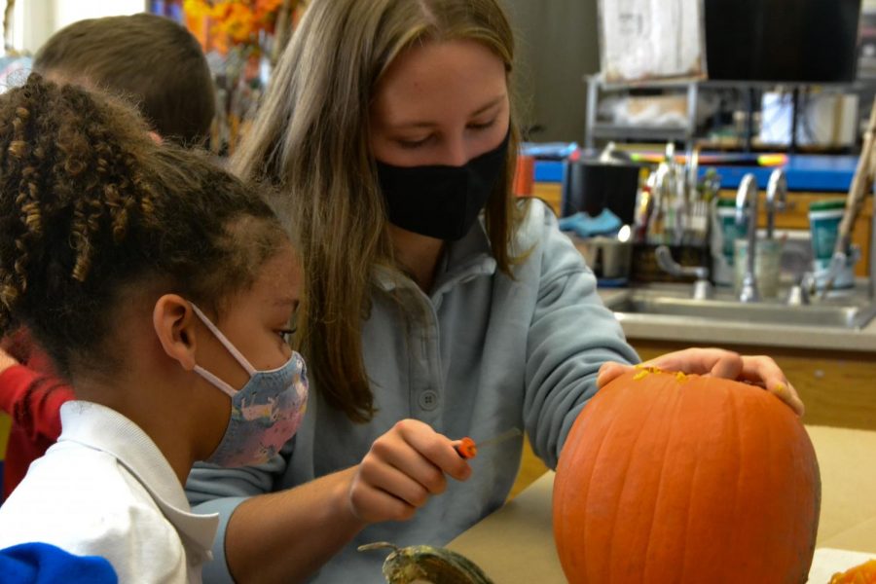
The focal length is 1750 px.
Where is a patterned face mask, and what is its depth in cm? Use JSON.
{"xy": [258, 407], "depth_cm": 140.1}
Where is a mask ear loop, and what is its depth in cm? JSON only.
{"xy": [230, 349], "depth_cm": 136.7}
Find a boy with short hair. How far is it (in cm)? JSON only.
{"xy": [138, 69], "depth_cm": 208.5}
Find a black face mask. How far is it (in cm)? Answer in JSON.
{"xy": [441, 194], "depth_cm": 164.7}
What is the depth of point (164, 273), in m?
1.33
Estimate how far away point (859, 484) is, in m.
1.70
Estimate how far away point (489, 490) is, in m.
1.70
